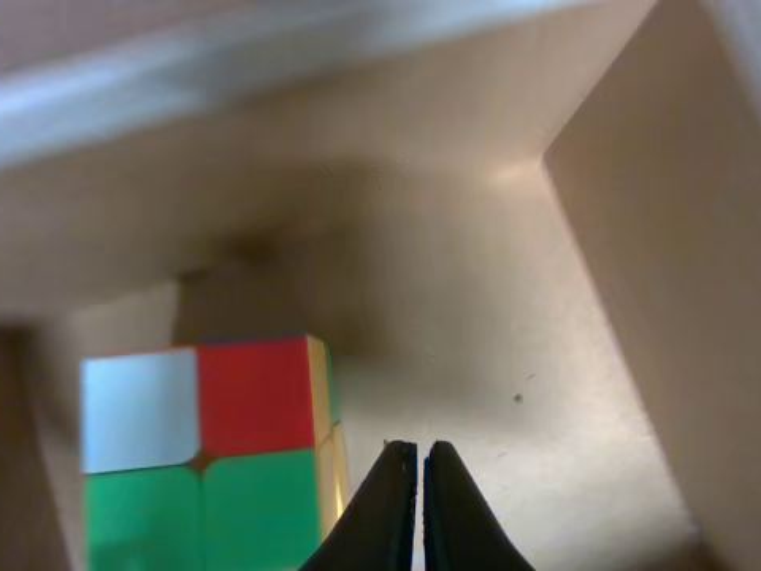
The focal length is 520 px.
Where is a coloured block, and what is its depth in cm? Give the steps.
Location: (143, 505)
Endpoints: (87, 518), (198, 518)
Apparent size = 198 - 87 = 111 px
True size ≈ 2.2 cm
Depth = focal length * true size / apparent size = 520 * 2.2 / 111 = 10.3 cm
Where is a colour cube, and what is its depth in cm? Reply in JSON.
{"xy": [213, 446], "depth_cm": 10.6}
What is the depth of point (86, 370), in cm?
10.7
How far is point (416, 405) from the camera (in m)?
0.159
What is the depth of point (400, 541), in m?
0.063
